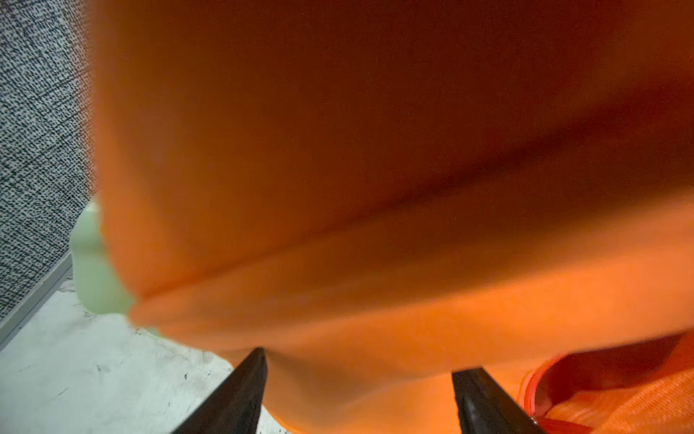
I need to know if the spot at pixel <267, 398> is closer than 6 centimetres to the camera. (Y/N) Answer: N
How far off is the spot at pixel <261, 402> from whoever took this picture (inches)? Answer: 3.5
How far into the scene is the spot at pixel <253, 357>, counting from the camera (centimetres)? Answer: 8.5
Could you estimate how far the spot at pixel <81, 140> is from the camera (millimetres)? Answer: 306
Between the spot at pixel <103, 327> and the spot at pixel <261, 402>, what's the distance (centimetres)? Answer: 25.9
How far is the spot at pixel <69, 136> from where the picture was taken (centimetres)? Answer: 29.4
